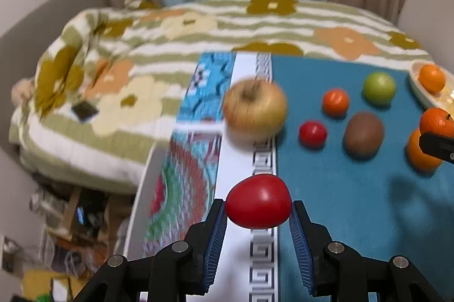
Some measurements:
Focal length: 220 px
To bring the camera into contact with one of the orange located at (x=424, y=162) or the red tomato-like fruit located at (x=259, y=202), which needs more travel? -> The orange.
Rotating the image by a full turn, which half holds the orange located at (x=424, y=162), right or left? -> Right.
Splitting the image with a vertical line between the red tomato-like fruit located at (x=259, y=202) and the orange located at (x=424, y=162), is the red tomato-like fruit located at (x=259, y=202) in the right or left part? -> Left.
